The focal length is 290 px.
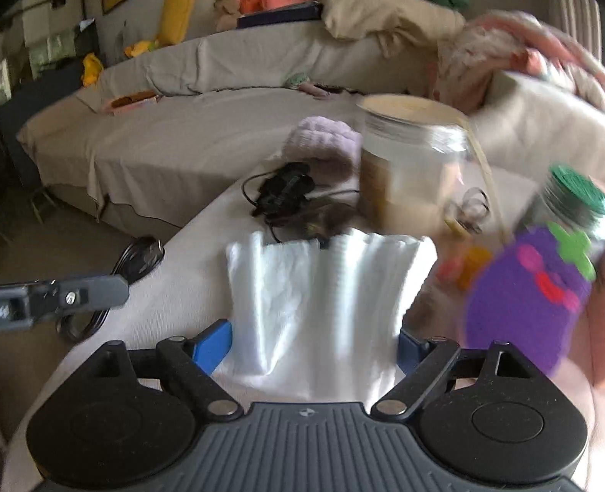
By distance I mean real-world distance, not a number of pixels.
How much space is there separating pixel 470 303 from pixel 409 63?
2.846ft

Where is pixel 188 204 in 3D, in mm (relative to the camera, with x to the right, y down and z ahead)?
(-261, -96, 616)

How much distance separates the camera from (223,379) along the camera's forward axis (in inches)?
5.11

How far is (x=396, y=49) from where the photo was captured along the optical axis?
27.47 inches

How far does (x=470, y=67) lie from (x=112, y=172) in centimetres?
97.2

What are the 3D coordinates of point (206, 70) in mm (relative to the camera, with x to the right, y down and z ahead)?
(-423, -776, 1042)

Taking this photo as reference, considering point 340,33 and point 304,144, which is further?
point 340,33

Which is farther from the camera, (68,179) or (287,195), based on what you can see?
(68,179)

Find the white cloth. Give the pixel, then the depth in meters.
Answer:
(326, 292), 0.133 meters

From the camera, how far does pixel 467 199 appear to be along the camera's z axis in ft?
0.83

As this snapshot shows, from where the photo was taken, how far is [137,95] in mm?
1103

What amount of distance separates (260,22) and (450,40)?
72.7 centimetres

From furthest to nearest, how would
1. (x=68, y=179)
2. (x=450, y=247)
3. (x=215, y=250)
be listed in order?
1. (x=68, y=179)
2. (x=215, y=250)
3. (x=450, y=247)

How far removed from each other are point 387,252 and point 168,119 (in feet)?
3.01

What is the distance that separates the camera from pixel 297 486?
35 mm

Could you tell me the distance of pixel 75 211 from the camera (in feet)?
4.27

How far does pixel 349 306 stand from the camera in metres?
0.12

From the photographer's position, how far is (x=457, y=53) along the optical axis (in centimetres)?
44.8
